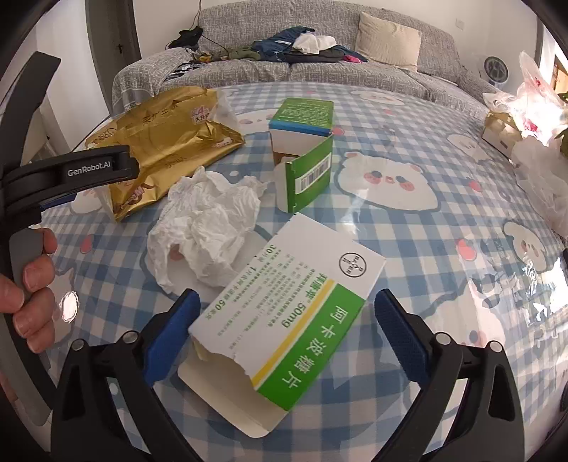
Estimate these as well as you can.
- the surface at (336, 96) range from camera: 326 millimeters
- viewer distance to the surface at (111, 322): 104 millimeters
- the surface at (154, 75) z-depth: 683 millimeters
- the surface at (191, 320) depth from viewpoint: 97 millimeters
